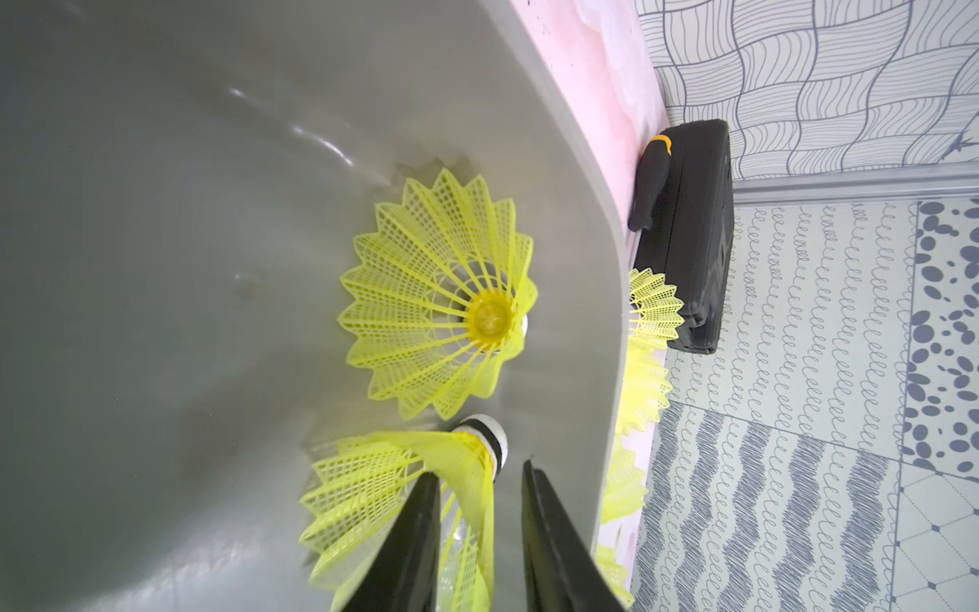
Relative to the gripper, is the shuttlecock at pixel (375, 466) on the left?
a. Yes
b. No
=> a. Yes
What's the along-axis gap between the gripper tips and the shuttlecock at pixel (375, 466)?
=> 0.6 in.
